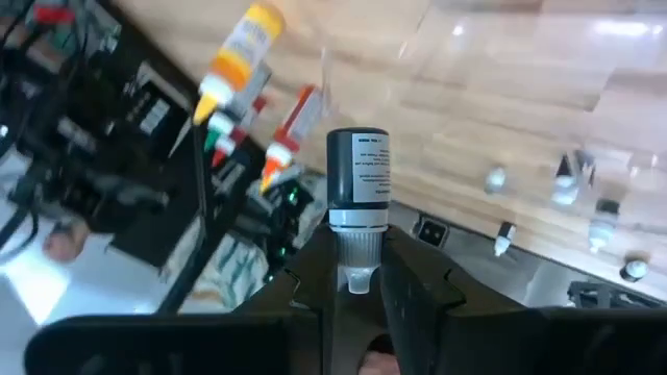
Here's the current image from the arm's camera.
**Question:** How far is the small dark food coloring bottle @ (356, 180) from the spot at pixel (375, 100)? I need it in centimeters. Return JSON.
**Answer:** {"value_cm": 28.0}

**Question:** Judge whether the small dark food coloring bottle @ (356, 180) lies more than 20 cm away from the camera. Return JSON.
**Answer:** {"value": false}

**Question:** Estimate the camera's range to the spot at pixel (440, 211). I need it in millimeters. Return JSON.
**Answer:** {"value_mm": 576}

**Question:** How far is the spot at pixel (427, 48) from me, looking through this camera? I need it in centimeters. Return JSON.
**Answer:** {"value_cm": 25.5}

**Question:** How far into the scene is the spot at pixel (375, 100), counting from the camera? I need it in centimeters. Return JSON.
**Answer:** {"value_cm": 35.8}

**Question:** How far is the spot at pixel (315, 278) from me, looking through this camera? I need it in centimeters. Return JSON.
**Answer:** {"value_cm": 7.0}

